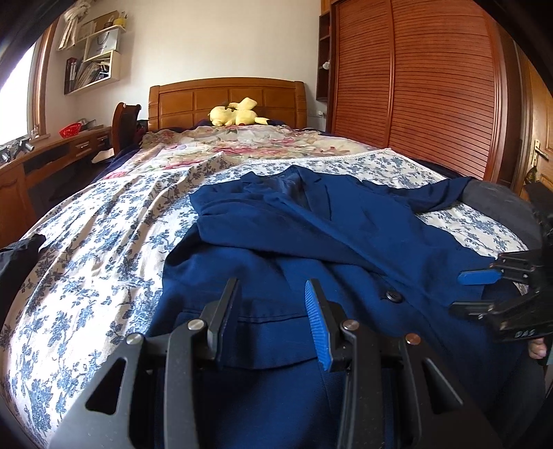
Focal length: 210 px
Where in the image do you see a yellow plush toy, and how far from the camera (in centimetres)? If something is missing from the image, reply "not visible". (235, 116), 148 cm
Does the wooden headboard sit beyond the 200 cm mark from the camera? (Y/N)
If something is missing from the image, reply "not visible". N
